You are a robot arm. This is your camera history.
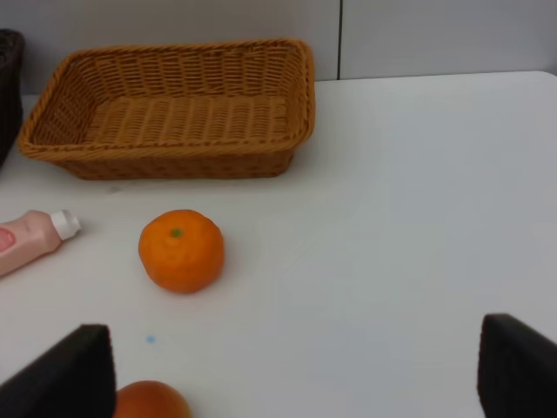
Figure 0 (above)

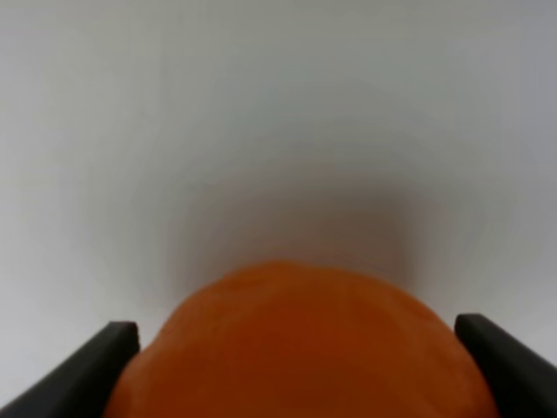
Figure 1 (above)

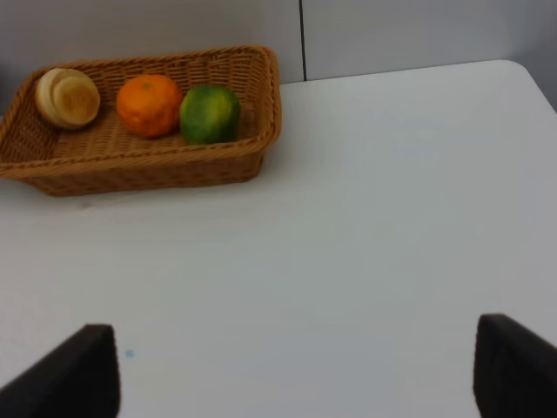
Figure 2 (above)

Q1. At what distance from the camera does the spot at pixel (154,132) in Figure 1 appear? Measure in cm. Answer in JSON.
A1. {"value_cm": 13.1}

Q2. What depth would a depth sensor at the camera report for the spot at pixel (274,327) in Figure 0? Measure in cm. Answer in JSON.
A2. {"value_cm": 43.2}

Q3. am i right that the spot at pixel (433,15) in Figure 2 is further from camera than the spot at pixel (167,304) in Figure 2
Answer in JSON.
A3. {"value": true}

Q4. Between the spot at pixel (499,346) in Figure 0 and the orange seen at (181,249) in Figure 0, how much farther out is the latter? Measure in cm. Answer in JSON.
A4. {"value_cm": 31.2}

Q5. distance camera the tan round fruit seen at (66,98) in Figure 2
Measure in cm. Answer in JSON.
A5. {"value_cm": 58.4}

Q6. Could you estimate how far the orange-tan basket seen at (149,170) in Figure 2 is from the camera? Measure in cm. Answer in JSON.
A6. {"value_cm": 52.3}

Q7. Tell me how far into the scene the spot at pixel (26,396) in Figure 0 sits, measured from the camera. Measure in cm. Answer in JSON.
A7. {"value_cm": 8.8}

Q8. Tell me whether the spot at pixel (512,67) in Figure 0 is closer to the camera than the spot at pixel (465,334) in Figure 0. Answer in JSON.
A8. {"value": false}

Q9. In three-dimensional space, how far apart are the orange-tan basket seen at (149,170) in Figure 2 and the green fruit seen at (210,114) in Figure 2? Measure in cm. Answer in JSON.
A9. {"value_cm": 8.4}

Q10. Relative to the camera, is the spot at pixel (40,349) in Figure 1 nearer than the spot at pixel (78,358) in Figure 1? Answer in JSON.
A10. {"value": false}

